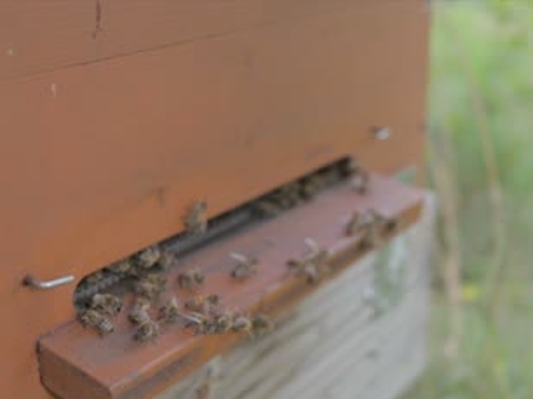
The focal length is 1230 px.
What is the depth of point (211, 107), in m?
0.612
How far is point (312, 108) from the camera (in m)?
0.692
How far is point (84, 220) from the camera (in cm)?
56.1
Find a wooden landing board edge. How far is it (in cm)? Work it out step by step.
Pixel: (178, 347)
Opposite edges: (60, 396), (408, 187)
Span in the image = √((408 - 60)² + (396 - 187)²) = 406 px
Actual span ≈ 19.0 cm
Depth = focal length × actual span / span in the image = 1230 × 19.0 / 406 = 57.6 cm
